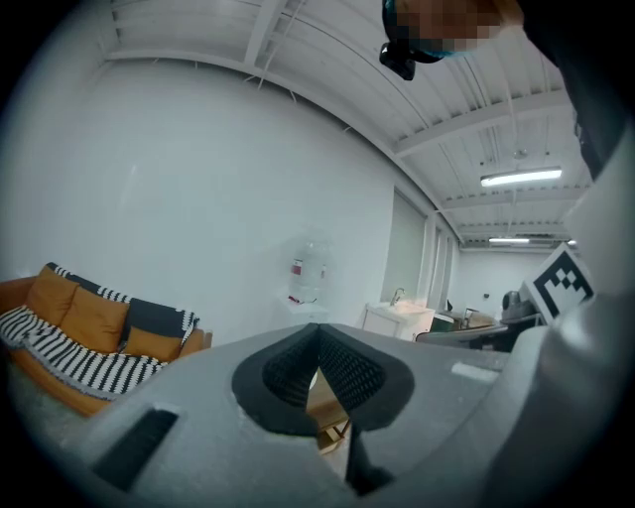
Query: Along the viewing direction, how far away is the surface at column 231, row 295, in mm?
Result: 970 millimetres.
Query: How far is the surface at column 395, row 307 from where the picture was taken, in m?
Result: 1.918 metres from the camera.
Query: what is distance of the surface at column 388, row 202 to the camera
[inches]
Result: Around 74.9 inches.
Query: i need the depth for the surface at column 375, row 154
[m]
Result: 1.788 metres, roughly.
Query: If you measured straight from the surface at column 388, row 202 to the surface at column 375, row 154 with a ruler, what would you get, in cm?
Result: Looks like 70.9 centimetres.
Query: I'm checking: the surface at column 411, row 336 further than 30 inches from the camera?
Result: yes
